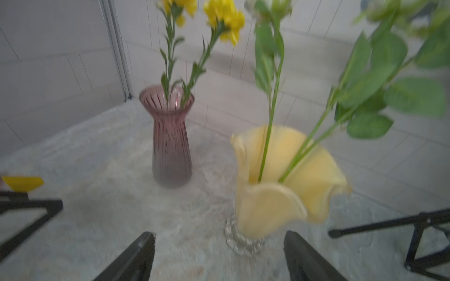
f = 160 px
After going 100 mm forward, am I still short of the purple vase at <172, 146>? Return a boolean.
true
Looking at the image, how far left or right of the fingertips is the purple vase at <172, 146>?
left by 112 mm
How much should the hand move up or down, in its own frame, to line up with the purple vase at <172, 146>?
down by 75 mm
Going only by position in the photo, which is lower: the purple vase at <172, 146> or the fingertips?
the fingertips
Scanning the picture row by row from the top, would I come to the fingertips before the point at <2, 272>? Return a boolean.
true
